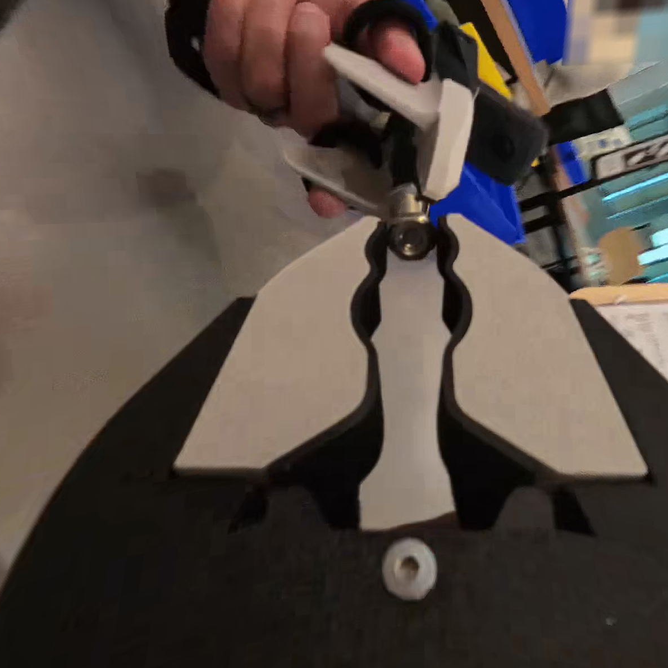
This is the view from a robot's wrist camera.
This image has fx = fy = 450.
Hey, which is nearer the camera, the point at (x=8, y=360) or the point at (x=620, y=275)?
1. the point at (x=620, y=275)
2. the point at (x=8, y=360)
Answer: 2
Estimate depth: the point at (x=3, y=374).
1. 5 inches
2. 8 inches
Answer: 2
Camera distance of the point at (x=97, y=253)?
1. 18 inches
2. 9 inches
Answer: 2
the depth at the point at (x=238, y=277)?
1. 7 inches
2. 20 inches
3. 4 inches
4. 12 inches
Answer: 4
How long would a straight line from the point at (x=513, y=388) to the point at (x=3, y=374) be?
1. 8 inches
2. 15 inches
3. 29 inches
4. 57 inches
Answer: 1
